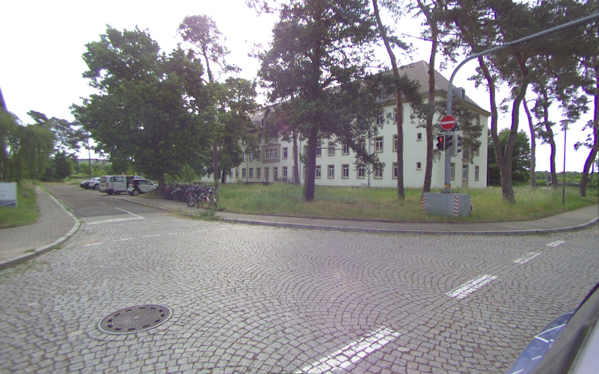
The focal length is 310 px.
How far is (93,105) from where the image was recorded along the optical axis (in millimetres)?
21032

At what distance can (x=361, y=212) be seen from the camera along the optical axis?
13025 mm

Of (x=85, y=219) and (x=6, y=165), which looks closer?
(x=85, y=219)

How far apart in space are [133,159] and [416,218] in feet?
80.4

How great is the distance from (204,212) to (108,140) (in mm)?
13204

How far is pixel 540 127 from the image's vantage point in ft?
86.7

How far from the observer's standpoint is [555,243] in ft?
26.5

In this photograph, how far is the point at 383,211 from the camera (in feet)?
42.8

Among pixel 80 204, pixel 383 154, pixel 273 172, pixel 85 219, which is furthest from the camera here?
pixel 273 172

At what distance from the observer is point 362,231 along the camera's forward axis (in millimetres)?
10018

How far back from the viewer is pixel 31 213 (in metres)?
11.9

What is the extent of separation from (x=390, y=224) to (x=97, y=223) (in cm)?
1021

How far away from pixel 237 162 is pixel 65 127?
163 feet

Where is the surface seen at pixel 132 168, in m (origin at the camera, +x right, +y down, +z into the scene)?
(-12.63, -1.11, 24.01)

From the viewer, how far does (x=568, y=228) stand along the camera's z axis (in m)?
11.2

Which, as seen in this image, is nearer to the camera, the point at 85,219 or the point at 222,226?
the point at 222,226

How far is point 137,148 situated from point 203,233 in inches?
757

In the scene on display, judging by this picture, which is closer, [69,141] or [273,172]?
[273,172]

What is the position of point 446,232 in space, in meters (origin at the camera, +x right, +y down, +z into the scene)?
(4.91, 1.54, 10.03)

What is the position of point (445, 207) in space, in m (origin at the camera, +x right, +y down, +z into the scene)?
(6.10, 0.94, 12.57)

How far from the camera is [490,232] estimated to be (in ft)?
33.4

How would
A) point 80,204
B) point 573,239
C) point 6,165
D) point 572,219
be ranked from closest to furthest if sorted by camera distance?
point 573,239
point 572,219
point 80,204
point 6,165

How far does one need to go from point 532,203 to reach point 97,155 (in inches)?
2085
